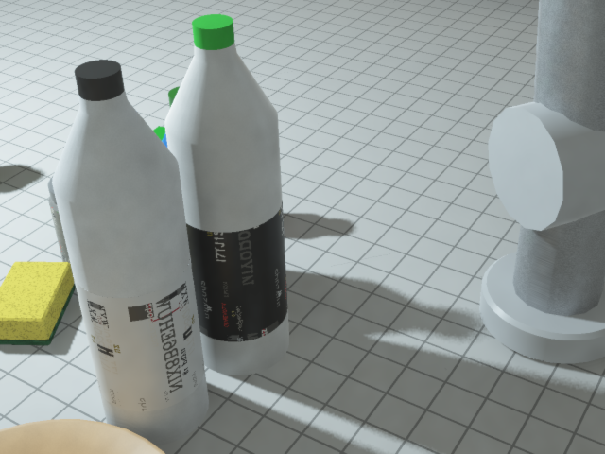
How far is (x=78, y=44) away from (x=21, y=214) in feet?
1.676

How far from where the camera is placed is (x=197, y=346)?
679 mm

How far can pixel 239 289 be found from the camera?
2.316ft

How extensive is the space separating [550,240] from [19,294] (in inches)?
19.32

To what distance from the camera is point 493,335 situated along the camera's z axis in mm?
786

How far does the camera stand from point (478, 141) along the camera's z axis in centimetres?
110.0

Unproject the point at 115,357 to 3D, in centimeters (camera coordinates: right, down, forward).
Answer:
(-14.1, 9.9, 64.4)

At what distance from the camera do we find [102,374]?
0.666m

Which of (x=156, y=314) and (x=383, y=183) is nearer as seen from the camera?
(x=156, y=314)

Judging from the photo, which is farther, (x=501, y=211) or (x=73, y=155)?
(x=501, y=211)

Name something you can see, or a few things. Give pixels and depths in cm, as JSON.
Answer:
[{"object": "sponge", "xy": [34, 302], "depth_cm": 80.2}]

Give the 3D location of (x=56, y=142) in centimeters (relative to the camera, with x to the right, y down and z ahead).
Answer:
(-32.7, -11.2, 113.3)

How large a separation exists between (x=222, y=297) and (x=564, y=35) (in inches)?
13.34

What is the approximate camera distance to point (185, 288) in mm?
640

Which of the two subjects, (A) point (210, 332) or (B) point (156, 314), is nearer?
(B) point (156, 314)

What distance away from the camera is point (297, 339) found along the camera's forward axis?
0.798 meters

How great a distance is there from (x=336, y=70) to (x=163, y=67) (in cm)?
26.9

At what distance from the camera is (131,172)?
1.859 feet
